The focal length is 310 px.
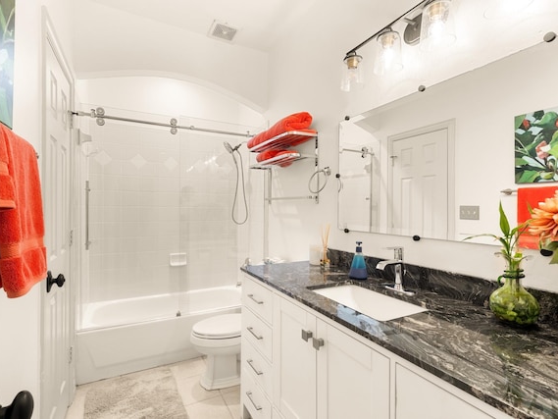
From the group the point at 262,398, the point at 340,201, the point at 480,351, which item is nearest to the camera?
the point at 480,351

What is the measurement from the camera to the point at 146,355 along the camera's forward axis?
2391 mm

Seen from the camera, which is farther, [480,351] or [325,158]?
[325,158]

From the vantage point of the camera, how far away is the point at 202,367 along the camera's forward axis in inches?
94.9

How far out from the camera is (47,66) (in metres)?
1.36

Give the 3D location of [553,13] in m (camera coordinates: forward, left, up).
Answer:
(1.00, -0.89, 0.63)

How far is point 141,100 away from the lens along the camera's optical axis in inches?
126

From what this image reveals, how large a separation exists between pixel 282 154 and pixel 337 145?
406 millimetres

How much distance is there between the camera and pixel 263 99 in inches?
112

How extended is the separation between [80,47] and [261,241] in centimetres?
207

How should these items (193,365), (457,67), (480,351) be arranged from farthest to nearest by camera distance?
(193,365) → (457,67) → (480,351)

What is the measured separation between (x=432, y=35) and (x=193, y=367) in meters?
2.64

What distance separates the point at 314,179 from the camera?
7.24ft

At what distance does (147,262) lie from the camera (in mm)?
3021

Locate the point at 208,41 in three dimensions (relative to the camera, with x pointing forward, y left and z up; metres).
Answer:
(2.60, 0.60, 1.43)

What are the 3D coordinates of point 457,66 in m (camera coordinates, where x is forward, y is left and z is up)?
(1.27, -0.74, 0.59)

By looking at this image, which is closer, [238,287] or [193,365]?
[193,365]

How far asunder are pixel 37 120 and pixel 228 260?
7.07 ft

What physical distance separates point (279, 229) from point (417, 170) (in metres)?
1.43

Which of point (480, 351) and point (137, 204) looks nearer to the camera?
point (480, 351)

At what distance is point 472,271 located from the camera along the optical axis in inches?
48.1

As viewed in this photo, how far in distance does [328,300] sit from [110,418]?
1.61 metres

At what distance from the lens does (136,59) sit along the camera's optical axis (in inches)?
92.2
